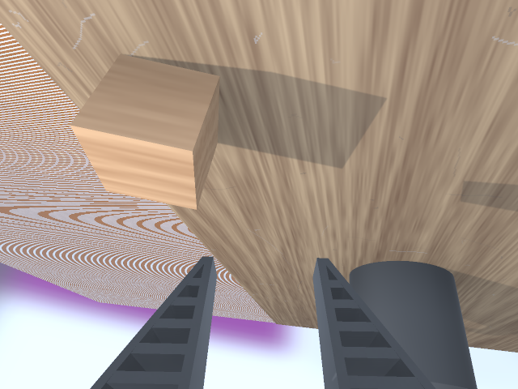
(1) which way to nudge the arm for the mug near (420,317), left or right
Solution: right
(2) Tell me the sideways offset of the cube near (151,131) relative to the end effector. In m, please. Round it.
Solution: left by 0.04 m
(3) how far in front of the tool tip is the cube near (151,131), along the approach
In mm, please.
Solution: approx. 19 mm
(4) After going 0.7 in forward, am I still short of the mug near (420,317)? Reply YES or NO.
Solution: YES
